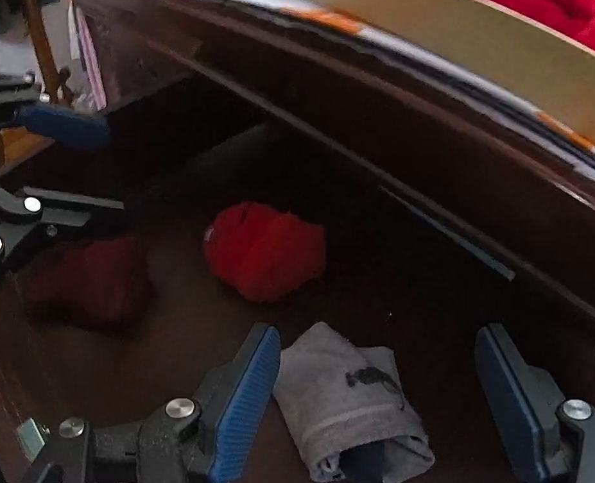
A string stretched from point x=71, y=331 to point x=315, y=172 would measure 0.21 metres.
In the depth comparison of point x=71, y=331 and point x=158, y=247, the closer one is point x=71, y=331.
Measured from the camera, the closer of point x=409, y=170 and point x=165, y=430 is point x=165, y=430.
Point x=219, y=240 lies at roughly 0.23 metres from the camera.
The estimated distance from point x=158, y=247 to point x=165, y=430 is 0.20 metres.
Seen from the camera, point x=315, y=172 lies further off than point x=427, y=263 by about 0.06 metres.
